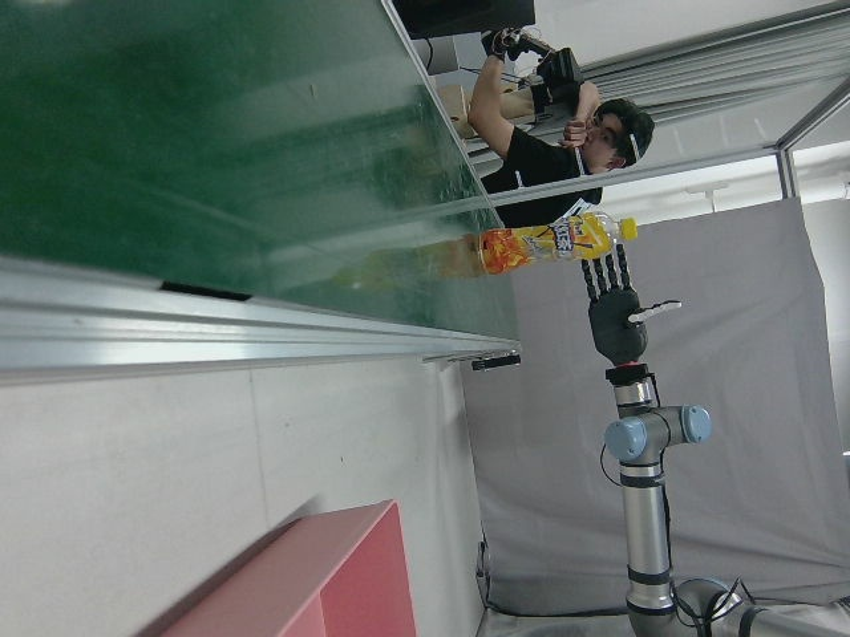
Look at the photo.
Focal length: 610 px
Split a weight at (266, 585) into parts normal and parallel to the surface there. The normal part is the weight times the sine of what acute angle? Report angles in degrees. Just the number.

3

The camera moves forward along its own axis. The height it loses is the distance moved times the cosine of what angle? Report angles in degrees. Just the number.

78

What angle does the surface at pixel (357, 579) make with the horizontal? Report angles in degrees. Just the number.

85

